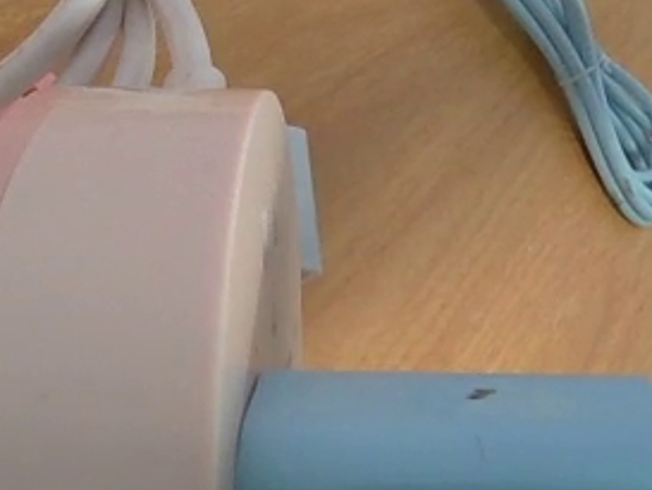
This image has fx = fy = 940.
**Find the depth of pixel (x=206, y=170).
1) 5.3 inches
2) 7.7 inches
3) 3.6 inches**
3

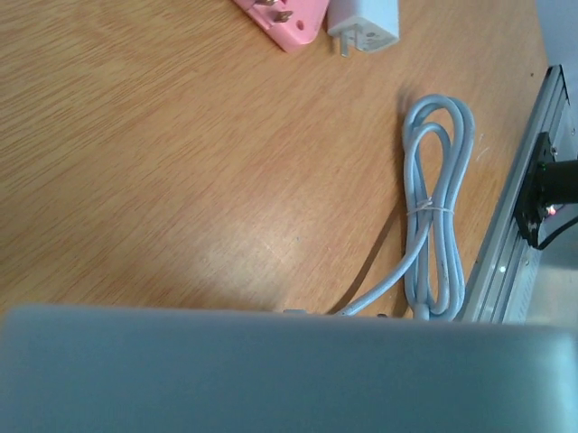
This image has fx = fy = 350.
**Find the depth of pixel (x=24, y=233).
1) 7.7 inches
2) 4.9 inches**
2

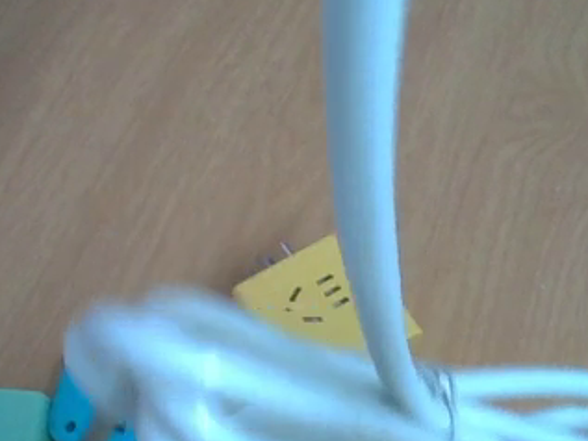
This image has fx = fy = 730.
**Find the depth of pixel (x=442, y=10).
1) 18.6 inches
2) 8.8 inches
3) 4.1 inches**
1

